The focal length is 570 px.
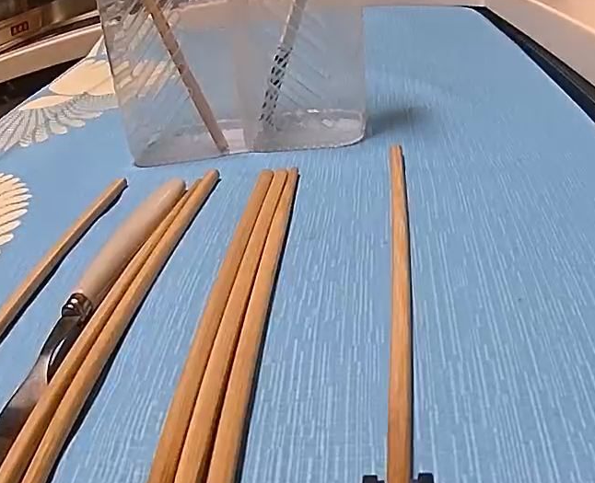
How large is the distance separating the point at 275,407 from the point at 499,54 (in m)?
0.409

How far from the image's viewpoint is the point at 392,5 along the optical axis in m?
0.685

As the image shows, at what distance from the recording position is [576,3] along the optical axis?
466 millimetres

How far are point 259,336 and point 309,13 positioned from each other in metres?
0.190

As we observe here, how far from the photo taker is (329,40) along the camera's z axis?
0.294 metres

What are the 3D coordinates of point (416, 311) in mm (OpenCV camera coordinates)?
(38, 22, 177)

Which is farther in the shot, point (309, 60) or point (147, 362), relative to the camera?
point (309, 60)

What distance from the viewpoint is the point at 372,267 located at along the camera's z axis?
203 millimetres

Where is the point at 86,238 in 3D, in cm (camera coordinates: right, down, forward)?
(-10.4, -0.5, 26.5)

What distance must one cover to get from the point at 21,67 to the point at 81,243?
0.662m

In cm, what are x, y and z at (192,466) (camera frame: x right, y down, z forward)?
(-2.7, 5.4, 13.1)

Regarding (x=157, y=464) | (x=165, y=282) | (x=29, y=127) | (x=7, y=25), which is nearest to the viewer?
(x=157, y=464)

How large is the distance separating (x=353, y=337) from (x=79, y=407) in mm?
87

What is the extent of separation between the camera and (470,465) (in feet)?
0.405

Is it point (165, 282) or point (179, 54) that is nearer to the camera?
point (165, 282)

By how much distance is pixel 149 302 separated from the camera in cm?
20.3

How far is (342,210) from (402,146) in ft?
0.247

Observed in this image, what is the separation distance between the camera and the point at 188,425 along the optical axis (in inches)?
5.70

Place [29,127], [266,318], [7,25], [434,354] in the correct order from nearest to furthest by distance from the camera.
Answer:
[434,354] < [266,318] < [29,127] < [7,25]

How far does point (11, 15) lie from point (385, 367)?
133.5cm

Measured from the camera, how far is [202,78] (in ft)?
1.022

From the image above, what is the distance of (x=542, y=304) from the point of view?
0.171m
